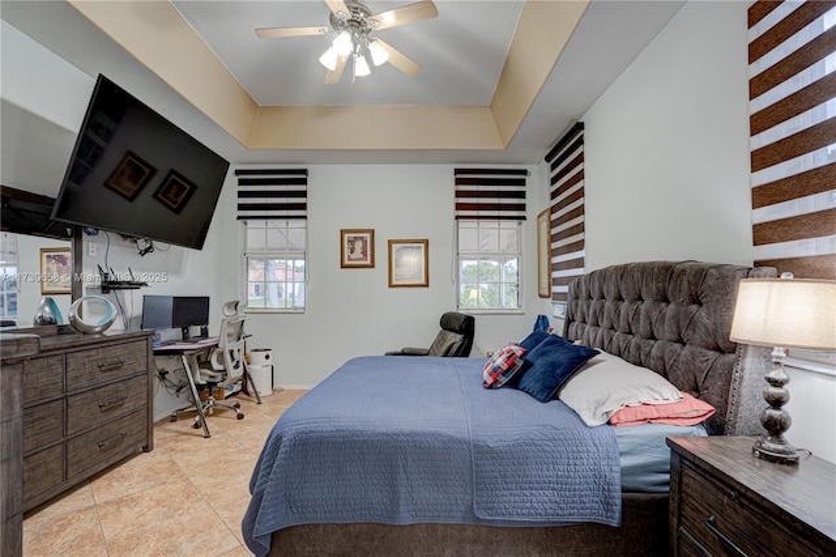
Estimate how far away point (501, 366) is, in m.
2.052
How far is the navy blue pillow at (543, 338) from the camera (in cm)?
231.4
